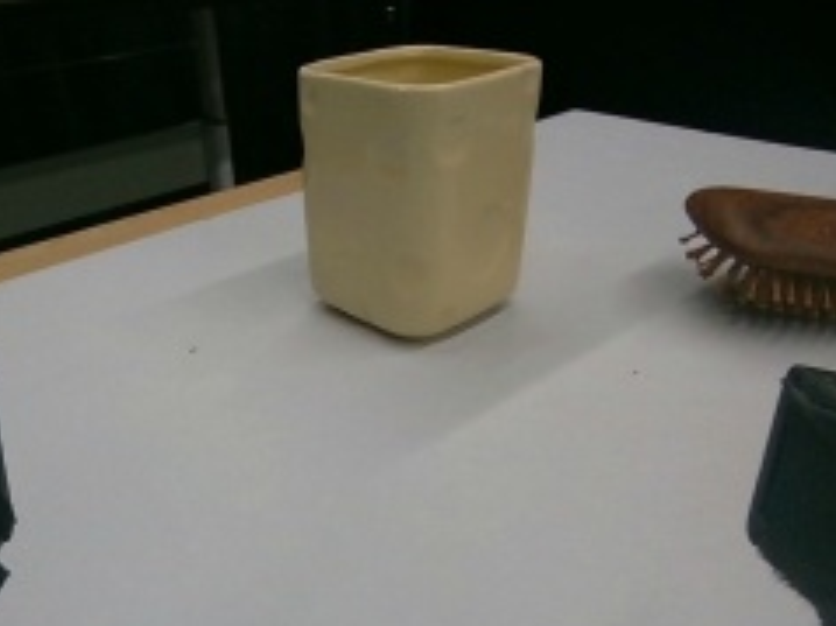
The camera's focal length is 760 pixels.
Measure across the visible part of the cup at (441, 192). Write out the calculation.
Actual span ≈ 9.6 cm
Edge pixels: (306, 192), (526, 192)
Span in the image = 526 - 306 = 220 px
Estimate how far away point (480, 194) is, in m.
0.31
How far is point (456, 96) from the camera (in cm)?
28.2
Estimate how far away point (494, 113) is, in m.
0.30
